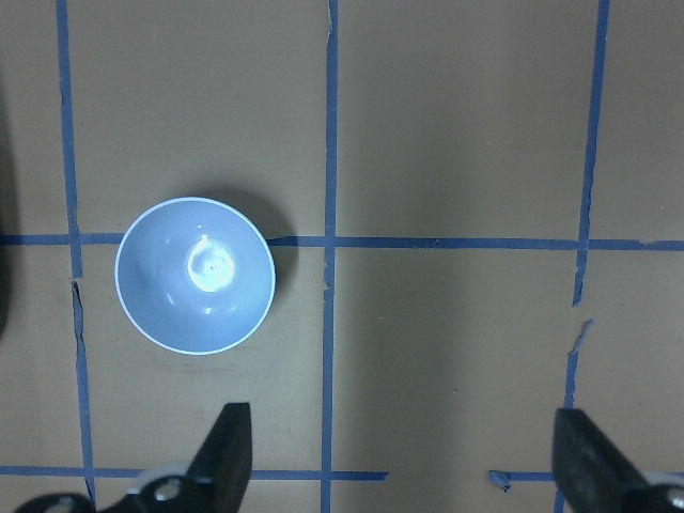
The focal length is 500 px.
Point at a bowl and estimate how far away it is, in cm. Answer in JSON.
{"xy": [193, 267], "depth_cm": 47.0}
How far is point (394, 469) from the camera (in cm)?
50.2
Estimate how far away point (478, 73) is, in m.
0.445
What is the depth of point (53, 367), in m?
0.488
